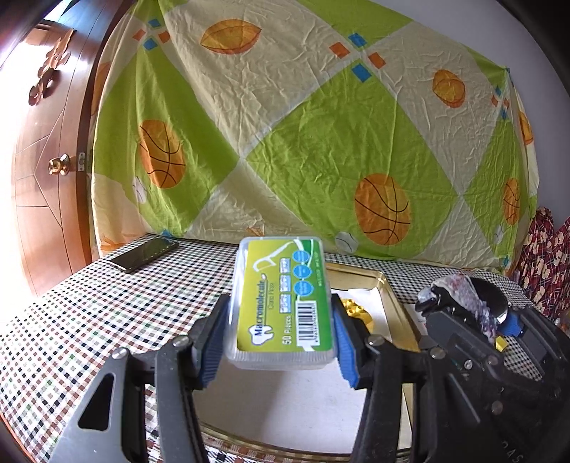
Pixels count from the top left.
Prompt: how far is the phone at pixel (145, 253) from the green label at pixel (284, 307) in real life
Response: About 39.7 cm.

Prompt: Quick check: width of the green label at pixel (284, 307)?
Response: About 4.3 cm.

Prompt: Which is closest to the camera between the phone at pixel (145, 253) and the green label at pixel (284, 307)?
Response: The green label.

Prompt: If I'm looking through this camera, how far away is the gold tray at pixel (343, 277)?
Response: About 34.3 cm.

